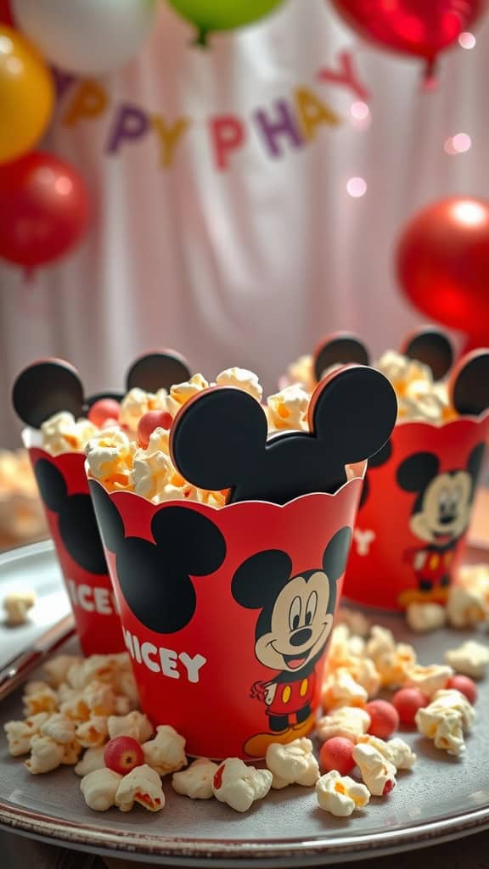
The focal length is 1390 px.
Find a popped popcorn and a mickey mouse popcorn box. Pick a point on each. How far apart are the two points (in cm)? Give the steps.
Popped popcorn: at (446, 720), depth ≈ 56.1 cm
Mickey mouse popcorn box: at (244, 564), depth ≈ 52.0 cm
Offset in the image plane ≈ 10.5 cm
Depth offset = 56.1 - 52.0 = 4.1 cm
Total distance = √(offset in the image plane² + depth offset²) = √(10.5² + 4.1²) = 11.3 cm
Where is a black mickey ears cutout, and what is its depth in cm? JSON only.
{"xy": [284, 456], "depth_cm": 51.2}
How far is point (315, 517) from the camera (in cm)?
52.5
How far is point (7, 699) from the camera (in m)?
0.598
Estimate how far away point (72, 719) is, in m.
0.565
